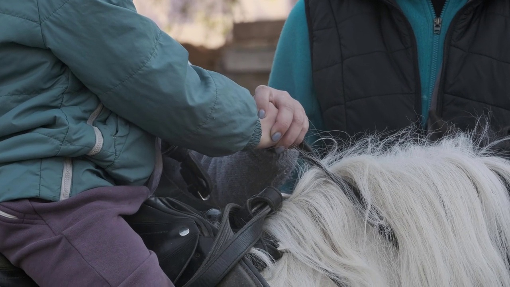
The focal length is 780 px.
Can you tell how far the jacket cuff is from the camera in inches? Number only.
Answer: 48.6
